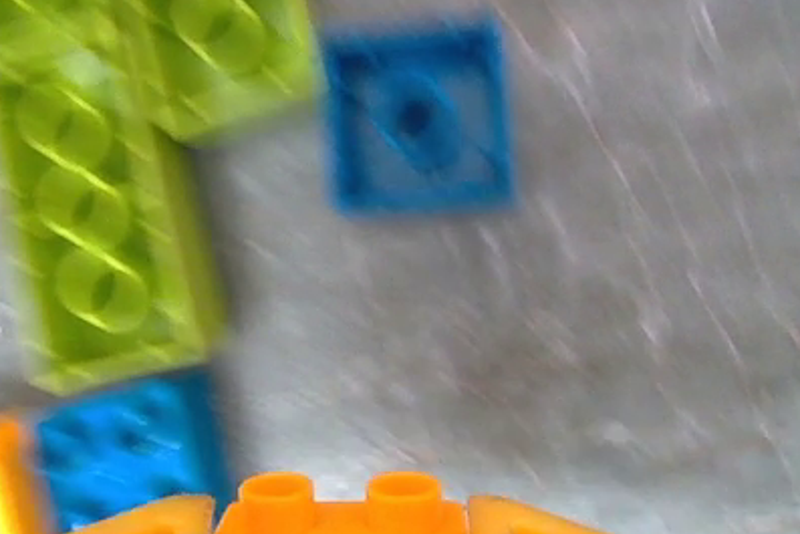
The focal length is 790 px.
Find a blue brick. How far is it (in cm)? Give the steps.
Location: (418, 115)
Edge pixels: (411, 29), (425, 210)
Apparent size = √((425 − 411)² + (210 − 29)²) = 182 px
Actual size ≈ 3.2 cm
Depth = focal length × actual size / apparent size = 790 × 3.2 / 182 = 13.9 cm
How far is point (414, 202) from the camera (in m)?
0.14
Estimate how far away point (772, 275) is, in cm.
14.7
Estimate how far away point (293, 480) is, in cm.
9.3
